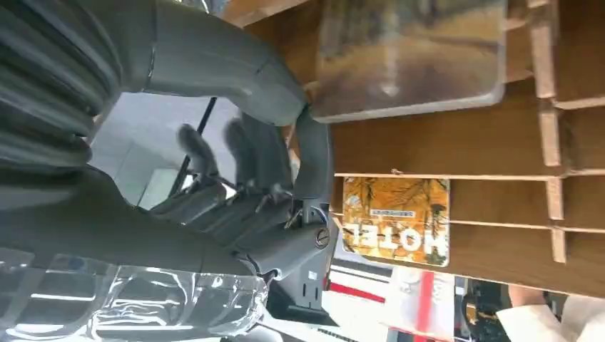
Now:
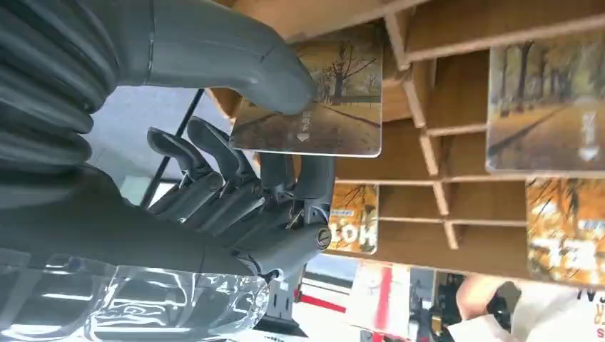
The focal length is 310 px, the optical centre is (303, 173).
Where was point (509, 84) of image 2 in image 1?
out of view
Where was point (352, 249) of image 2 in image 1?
[415, 260]
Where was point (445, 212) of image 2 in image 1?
[558, 217]
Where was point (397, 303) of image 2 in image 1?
[441, 304]
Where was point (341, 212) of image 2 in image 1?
[398, 213]
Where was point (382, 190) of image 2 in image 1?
[455, 186]
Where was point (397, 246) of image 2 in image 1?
[477, 257]
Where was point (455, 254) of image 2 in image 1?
[561, 270]
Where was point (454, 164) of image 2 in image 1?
[586, 151]
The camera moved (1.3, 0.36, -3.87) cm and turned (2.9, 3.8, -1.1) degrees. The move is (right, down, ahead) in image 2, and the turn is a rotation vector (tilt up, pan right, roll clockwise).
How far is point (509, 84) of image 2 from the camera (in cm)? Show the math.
In image 1: out of view, so can't triangulate
Depth by eye ≈ 11.2 cm
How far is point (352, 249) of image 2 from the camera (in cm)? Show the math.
In image 1: (415, 260)
Lens distortion: small
With the camera's turn undone = (415, 260) rotated by (-2.9, -3.8, 1.1) degrees = (392, 277)
Shift in x = 392 - 352 = 40 px
Pixels from centre = 392 - 303 = 89 px
Depth = (focal length * move right - pixels from centre * move ahead) / shift = (310 * 1.3 - 89 * (-3.87)) / 40 = (403 - (-344.43)) / 40 = 747.43 / 40 = 18.7 cm
